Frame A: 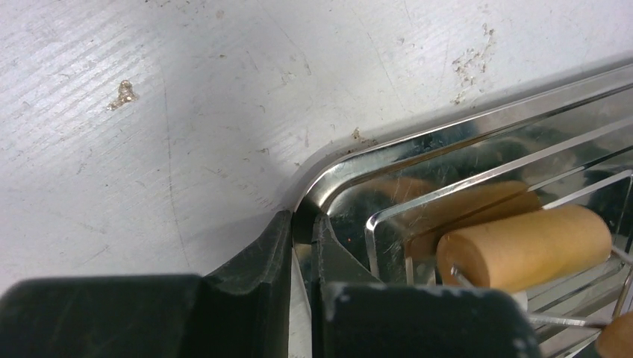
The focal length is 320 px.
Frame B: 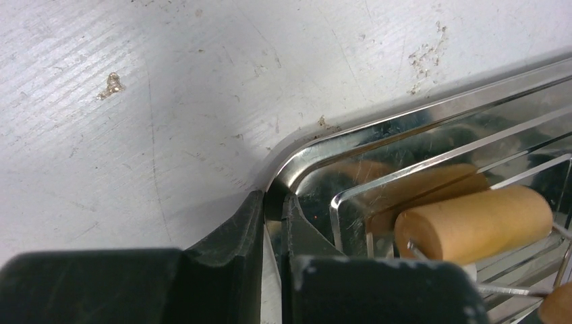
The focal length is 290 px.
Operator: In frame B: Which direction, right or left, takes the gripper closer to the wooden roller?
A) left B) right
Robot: B)
